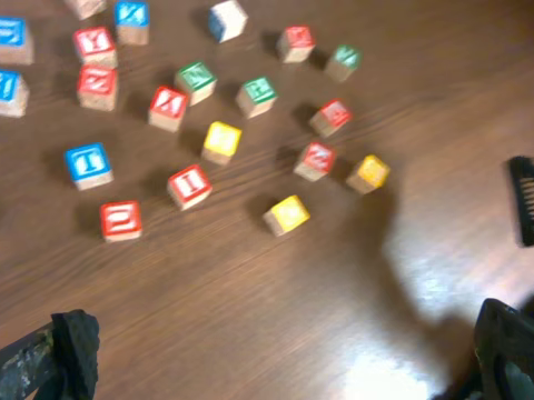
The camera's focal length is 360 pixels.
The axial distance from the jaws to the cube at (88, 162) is 9.5 inches.
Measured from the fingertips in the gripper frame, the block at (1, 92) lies 9.8 inches left, 0.7 inches up and 10.3 inches forward.
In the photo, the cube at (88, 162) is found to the left of the gripper.
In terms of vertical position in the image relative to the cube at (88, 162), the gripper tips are further down.
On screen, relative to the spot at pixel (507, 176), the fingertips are lower.
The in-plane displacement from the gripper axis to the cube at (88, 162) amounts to 6.8 inches left and 1.7 inches down.
